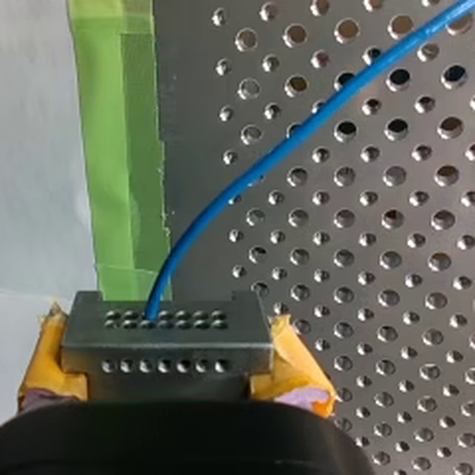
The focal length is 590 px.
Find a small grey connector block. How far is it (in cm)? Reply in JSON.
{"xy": [185, 355], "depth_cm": 12.1}
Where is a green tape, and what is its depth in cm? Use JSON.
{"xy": [113, 28], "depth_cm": 26.7}
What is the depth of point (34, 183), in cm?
32.4
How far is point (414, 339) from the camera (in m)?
0.287
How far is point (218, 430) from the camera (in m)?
0.083
